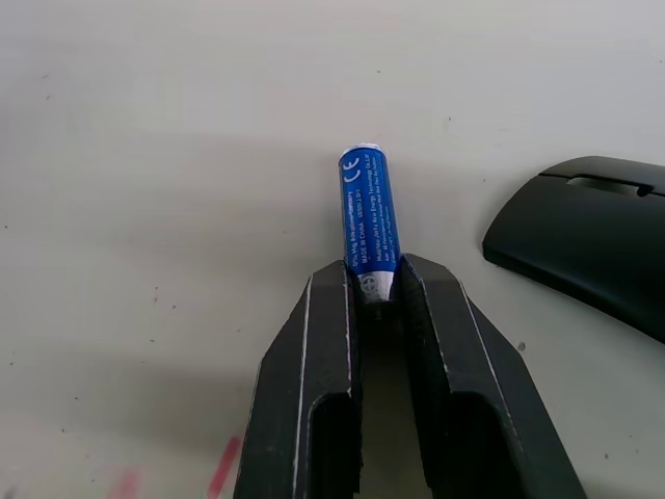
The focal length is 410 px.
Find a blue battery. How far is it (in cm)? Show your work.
Location: (370, 228)
Opposite edges: (343, 224), (394, 221)
Span in the image = √((394 − 343)² + (224 − 221)²) = 51 px
Actual span ≈ 1.3 cm
Distance from the camera = focal length × actual span / span in the image = 410 × 1.3 / 51 = 10.5 cm
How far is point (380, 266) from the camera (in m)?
0.093
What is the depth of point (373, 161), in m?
0.116
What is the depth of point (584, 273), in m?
0.097
